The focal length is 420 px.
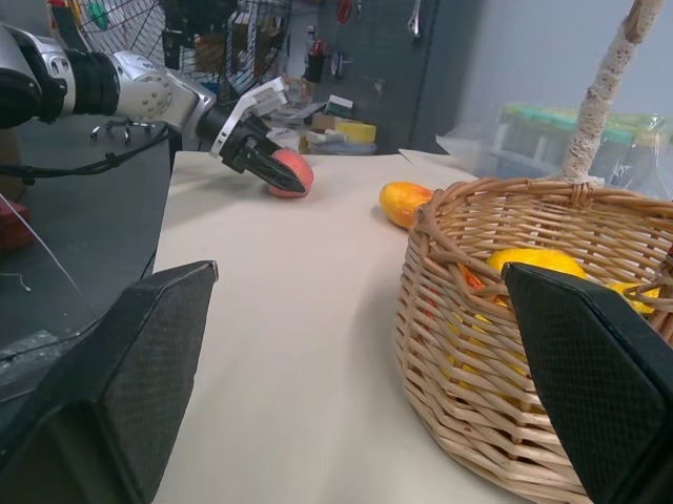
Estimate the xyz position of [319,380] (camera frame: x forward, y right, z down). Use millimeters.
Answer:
(251, -8, 79)

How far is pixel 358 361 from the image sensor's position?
269 mm

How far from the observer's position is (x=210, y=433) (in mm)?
214

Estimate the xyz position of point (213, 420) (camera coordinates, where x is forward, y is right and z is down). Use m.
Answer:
(0.220, -0.063, 0.091)

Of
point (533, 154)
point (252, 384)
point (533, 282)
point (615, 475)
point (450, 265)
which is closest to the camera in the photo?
point (615, 475)

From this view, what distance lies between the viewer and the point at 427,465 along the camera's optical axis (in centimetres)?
20.4

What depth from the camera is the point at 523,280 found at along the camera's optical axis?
94 mm

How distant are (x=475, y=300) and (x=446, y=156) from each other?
688 mm

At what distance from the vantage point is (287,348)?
275 mm

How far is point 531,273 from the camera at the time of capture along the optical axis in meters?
0.091

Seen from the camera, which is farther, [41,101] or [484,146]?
[484,146]

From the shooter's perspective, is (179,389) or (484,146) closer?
(179,389)

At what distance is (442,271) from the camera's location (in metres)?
0.194

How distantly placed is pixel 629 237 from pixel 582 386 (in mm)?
294

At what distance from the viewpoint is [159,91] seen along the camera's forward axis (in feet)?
1.416

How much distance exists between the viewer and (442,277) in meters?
0.195

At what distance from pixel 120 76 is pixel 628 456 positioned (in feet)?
1.537

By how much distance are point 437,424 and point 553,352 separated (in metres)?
0.148

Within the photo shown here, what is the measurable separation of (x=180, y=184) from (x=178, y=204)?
0.232 feet

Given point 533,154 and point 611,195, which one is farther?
point 533,154

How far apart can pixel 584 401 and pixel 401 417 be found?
17.4 centimetres

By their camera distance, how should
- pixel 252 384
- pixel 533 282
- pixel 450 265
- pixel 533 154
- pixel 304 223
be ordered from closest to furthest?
pixel 533 282
pixel 450 265
pixel 252 384
pixel 304 223
pixel 533 154

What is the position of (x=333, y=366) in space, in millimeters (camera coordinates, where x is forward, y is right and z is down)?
(263, 1, 74)
